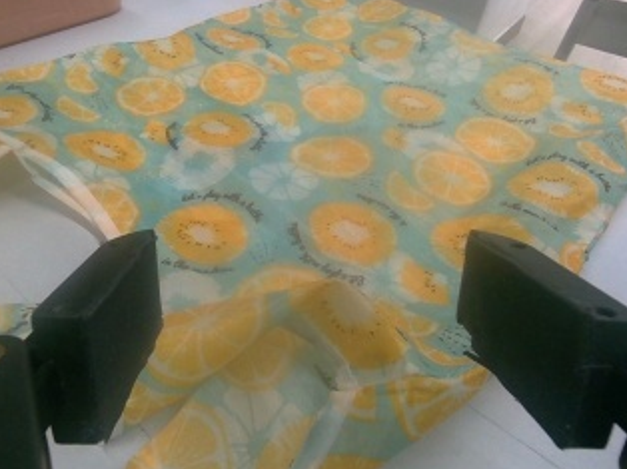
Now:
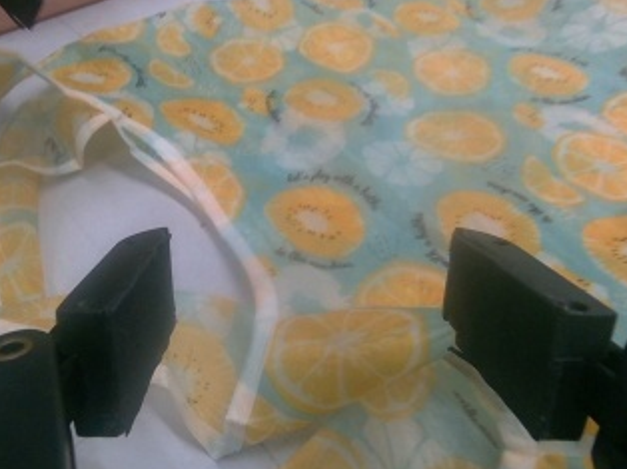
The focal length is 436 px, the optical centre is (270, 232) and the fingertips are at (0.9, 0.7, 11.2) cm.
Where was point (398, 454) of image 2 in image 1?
[260, 418]
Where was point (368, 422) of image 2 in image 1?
[229, 390]
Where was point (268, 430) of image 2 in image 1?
[143, 407]
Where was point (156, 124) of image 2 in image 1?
[59, 154]
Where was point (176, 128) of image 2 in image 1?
[78, 157]
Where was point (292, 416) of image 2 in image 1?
[162, 391]
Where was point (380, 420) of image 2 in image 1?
[243, 390]
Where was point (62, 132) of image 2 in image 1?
out of view
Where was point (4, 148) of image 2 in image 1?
out of view
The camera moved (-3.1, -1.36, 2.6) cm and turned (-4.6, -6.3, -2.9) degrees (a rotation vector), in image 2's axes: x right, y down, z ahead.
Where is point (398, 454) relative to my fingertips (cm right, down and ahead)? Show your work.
In image 1: (260, 418)
Lens distortion: small
Corrected for the turn = (260, 418) rotated by (4.6, 6.3, 2.9) degrees = (299, 379)
Disparity in x = 299 - 398 = -99 px
Pixels from centre = 299 - 270 = 29 px
Depth = (focal length · move right - pixels from centre · move ahead) / disparity = (436 · (-3.1) - 29 · 2.6) / (-99) = (-1351.6 - 75.4) / (-99) = -1427 / (-99) = 14.4 cm
Right of the camera = (x - centre x) · depth / focal length = (398 - 270) · 14.4 / 436 = 4.2 cm
Down from the camera = (y - centre y) · depth / focal length = (454 - 232) · 14.4 / 436 = 7.3 cm
From the fingertips = (right, down, depth) - fingertips = (4.2, 7.3, 14.4) - (0.9, 0.7, 11.2) = (3.3, 6.6, 3.2) cm
Between the fingers? no
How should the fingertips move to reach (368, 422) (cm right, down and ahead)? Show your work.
In image 1: (229, 390)
Lens distortion: small
Corrected for the turn = (229, 390) rotated by (4.6, 6.3, 2.9) degrees = (271, 350)
Disparity in x = 271 - 368 = -97 px
Pixels from centre = 271 - 270 = 1 px
Depth = (focal length · move right - pixels from centre · move ahead) / disparity = (436 · (-3.1) - 1 · 2.6) / (-97) = (-1351.6 - 2.6) / (-97) = -1354.2 / (-97) = 14.0 cm
Right of the camera = (x - centre x) · depth / focal length = (368 - 270) · 14.0 / 436 = 3.1 cm
Down from the camera = (y - centre y) · depth / focal length = (422 - 232) · 14.0 / 436 = 6.1 cm
From the fingertips = (right, down, depth) - fingertips = (3.1, 6.1, 14.0) - (0.9, 0.7, 11.2) = (2.2, 5.4, 2.8) cm
Between the fingers? no
